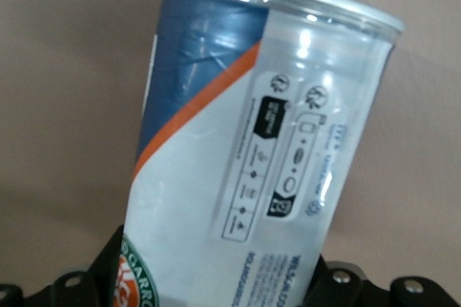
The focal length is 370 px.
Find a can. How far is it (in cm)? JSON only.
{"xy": [267, 64], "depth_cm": 8.7}
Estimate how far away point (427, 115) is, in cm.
15.6
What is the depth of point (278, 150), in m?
0.092
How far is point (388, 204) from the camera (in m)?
0.167
